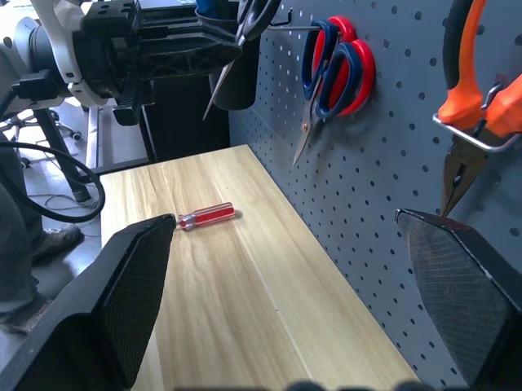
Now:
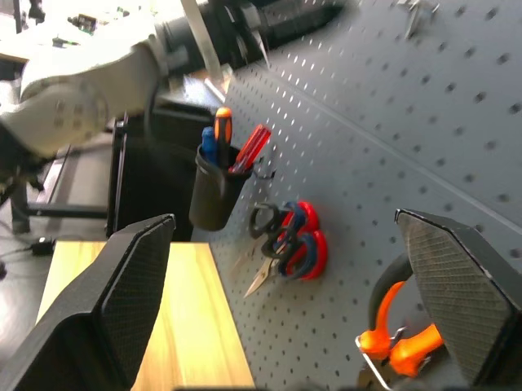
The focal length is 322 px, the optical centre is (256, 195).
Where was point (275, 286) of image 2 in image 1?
[323, 141]
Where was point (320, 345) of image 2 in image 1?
[388, 175]
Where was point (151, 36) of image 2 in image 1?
out of view
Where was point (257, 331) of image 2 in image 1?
[316, 200]
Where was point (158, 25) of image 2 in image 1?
out of view
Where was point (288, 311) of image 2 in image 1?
[344, 159]
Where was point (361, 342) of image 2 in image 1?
[441, 114]
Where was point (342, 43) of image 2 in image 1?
out of view
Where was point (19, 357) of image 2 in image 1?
on the gripper
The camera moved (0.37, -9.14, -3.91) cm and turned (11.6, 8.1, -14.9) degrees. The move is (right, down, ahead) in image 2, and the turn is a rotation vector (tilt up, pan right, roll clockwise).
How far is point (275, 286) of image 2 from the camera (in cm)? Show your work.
In image 1: (323, 141)
Lens distortion: small
With the camera's turn undone = (323, 141) rotated by (-11.6, -8.1, 14.9) degrees = (279, 219)
Shift in y = 219 - 286 = -67 px
Pixels from centre = 219 - 195 = 24 px
Depth = (focal length × move down - pixels from centre × move ahead) / shift = (322 × (-9.14) - 24 × (-3.91)) / (-67) = (-2943.08 - (-93.84)) / (-67) = -2849.24 / (-67) = 42.5 cm
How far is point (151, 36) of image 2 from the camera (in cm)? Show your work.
In image 1: out of view, so can't triangulate
Depth by eye ≈ 21.8 cm
